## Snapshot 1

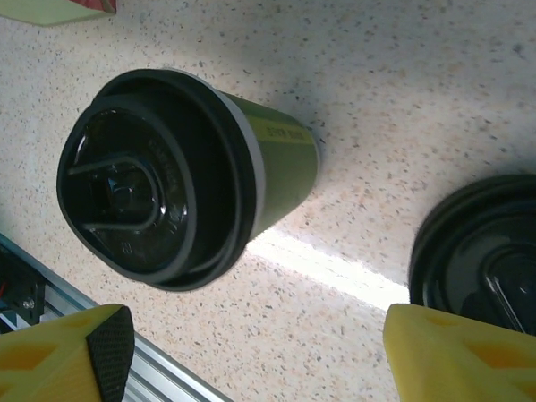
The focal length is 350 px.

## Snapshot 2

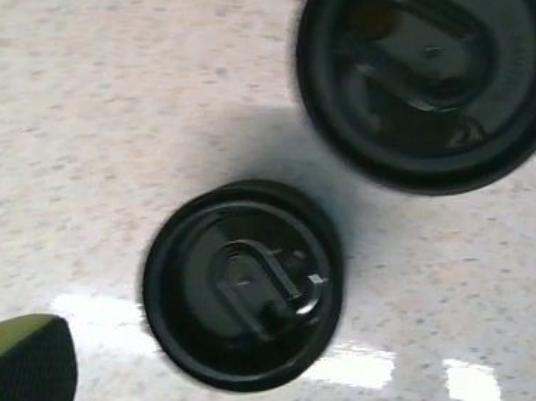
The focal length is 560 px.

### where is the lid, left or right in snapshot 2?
right

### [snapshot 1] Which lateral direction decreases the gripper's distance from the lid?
left

